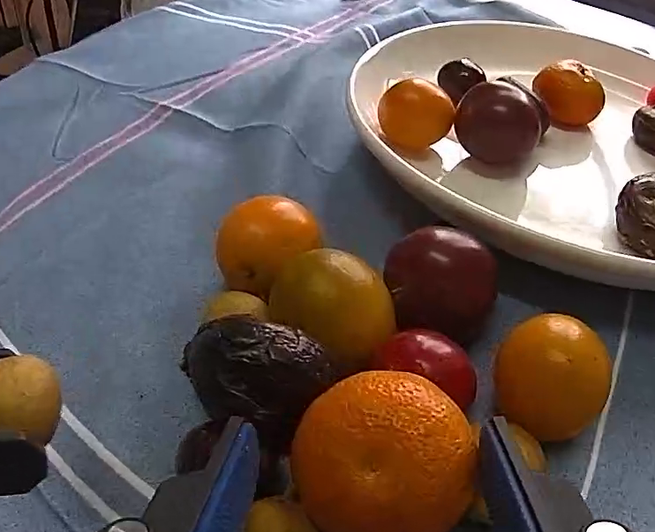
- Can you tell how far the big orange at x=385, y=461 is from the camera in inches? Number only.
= 4.3
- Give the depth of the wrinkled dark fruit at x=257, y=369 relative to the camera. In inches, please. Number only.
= 5.3
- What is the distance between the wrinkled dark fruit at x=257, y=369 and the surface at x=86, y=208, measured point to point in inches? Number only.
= 6.4
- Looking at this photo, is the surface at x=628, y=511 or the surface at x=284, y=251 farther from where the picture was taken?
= surface at x=284, y=251
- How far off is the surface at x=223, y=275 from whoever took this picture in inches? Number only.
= 7.6
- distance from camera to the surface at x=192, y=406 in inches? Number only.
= 6.6
